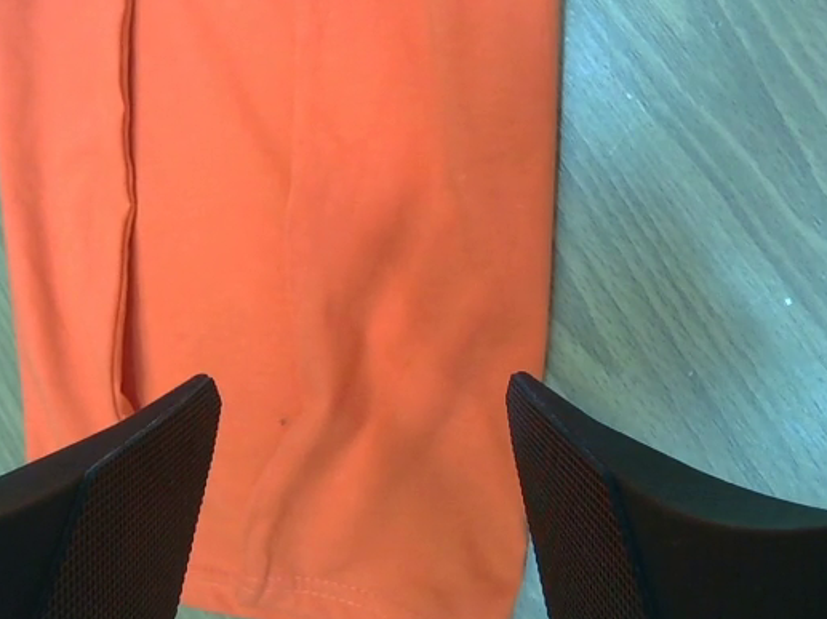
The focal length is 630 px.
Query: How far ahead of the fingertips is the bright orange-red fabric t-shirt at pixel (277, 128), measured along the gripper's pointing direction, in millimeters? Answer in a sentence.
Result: That'd be 126 millimetres.
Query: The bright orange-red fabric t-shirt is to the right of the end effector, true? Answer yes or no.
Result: no
